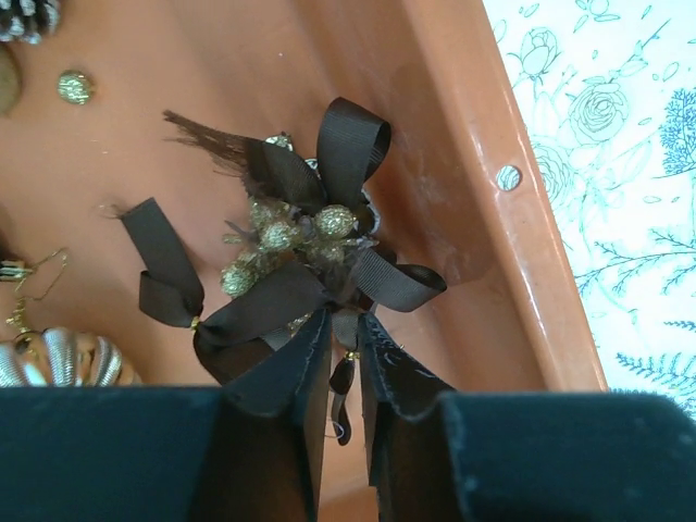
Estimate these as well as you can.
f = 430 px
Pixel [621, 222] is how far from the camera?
Somewhere near 20.6 cm.
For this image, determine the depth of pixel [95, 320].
About 22.0 cm.
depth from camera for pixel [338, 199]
Close to 15.0 cm.
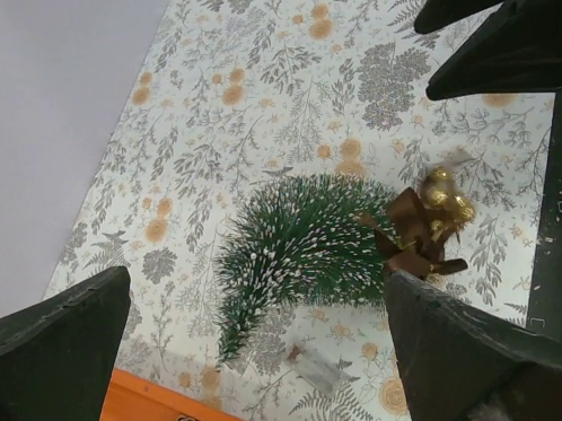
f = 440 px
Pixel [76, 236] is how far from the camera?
Somewhere near 75.2 cm.
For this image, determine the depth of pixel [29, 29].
About 64.2 cm.
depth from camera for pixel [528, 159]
Close to 54.8 cm.
